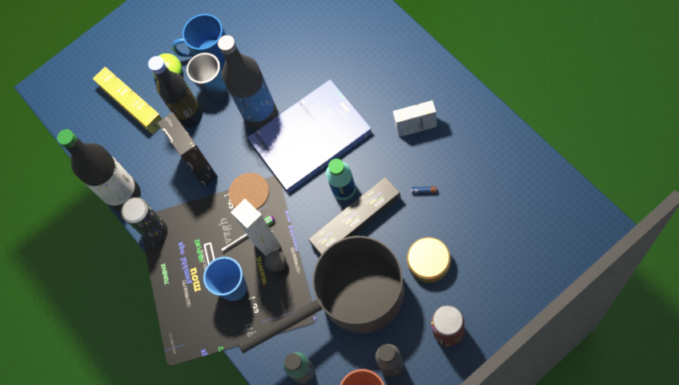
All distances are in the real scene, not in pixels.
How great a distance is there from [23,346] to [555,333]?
171.7 centimetres

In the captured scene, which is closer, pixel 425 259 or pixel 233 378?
pixel 425 259

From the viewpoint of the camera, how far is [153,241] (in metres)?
1.81

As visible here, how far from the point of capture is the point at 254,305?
174.7cm

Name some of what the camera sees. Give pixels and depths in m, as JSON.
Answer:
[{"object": "box", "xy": [128, 99], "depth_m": 1.906}]

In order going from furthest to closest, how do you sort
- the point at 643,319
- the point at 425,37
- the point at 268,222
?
1. the point at 643,319
2. the point at 425,37
3. the point at 268,222

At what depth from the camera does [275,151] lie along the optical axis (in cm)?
183.8

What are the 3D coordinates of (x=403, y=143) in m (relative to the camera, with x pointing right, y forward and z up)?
(0.133, 1.833, 0.101)

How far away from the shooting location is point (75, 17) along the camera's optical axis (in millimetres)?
3103

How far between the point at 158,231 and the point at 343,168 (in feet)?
1.33

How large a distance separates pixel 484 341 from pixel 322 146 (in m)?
0.52

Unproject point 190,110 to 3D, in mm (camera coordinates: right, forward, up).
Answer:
(-316, 1854, 174)

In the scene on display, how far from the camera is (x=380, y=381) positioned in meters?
1.58

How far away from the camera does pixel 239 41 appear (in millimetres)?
1974

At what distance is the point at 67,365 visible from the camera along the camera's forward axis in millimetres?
2650

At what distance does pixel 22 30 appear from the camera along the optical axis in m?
3.11

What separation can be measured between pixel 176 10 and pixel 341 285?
771 millimetres

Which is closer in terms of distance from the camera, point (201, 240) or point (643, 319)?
point (201, 240)
